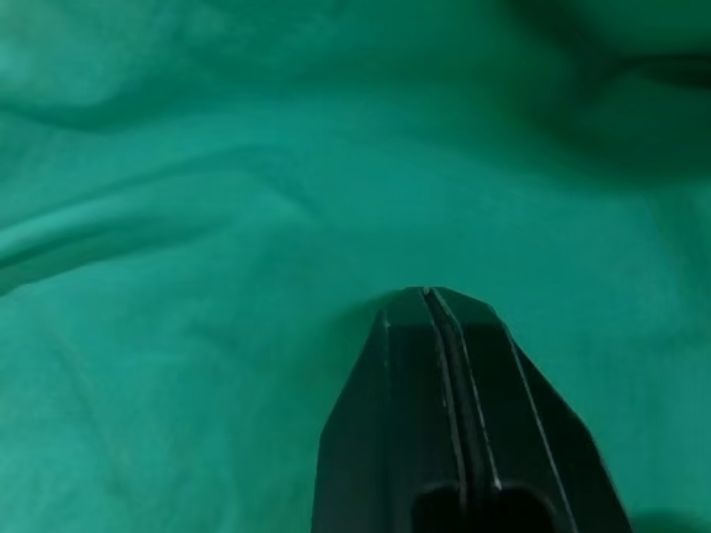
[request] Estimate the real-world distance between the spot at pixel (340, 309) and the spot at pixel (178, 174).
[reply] Approx. 0.039 metres
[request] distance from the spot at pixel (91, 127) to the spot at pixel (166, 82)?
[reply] Approx. 0.016 metres
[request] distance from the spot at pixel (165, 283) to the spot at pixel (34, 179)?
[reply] Approx. 0.030 metres
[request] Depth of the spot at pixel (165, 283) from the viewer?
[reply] Approx. 0.100 metres
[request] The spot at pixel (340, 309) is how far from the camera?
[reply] Approx. 0.099 metres
